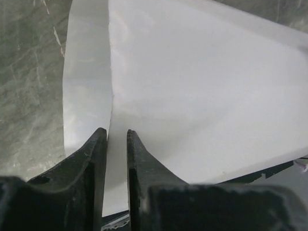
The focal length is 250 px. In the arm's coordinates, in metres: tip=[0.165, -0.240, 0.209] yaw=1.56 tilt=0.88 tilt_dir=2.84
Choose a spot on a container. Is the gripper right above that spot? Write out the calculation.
Container: pixel (207, 80)
Going straight down, the gripper lands at: (77, 110)
Gap right in the picture: about 0.068 m
Gap up in the picture: about 0.034 m
Picture right, in the arm's axes = (cos(yaw), sin(yaw)) = (cos(1.56), sin(1.56)) = (0.011, 1.000)
Picture up, in the arm's axes = (-sin(yaw), cos(yaw)) = (-1.000, 0.011)
Move = gap right * picture right + gap up * picture up = 0.068 * (0.011, 1.000) + 0.034 * (-1.000, 0.011) = (-0.033, 0.068) m
New position = tip + move = (0.165, -0.240) + (-0.033, 0.068) = (0.132, -0.172) m
Length of the move = sqrt((-0.033)^2 + 0.068^2) = 0.076 m
Lined up (within 0.02 m)? 0.076 >= 0.02, so no
